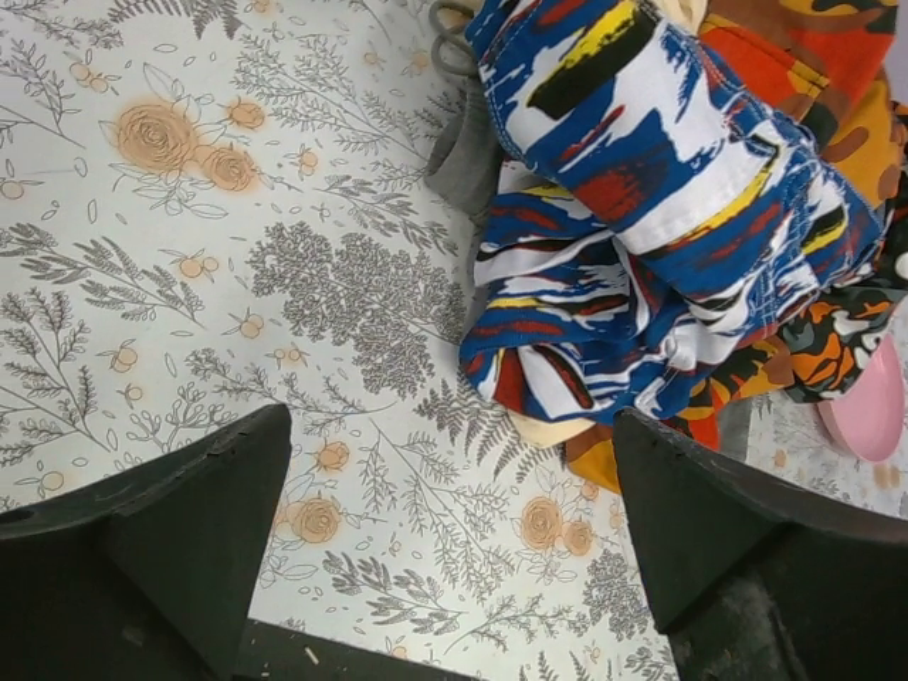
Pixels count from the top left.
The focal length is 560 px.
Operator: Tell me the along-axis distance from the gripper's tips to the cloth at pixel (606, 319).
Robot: About 17.5 centimetres.
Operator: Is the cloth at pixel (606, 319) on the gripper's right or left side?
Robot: Right.
